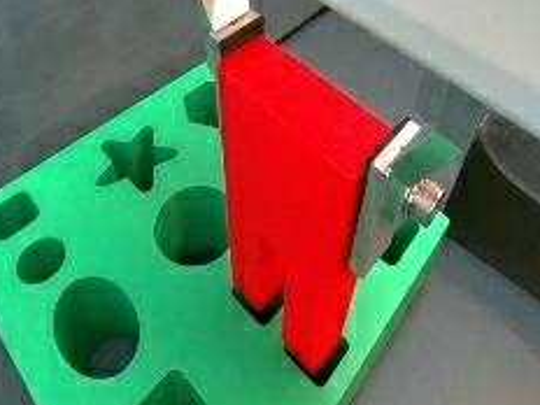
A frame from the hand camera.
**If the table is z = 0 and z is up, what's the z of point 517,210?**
44 mm

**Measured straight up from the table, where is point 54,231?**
49 mm

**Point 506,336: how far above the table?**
0 mm

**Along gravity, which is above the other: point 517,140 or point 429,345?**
Point 517,140

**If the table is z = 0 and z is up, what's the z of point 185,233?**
18 mm

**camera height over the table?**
217 mm

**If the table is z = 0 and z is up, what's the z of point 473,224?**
19 mm

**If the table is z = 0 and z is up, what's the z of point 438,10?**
189 mm

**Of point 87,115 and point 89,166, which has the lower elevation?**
Point 87,115

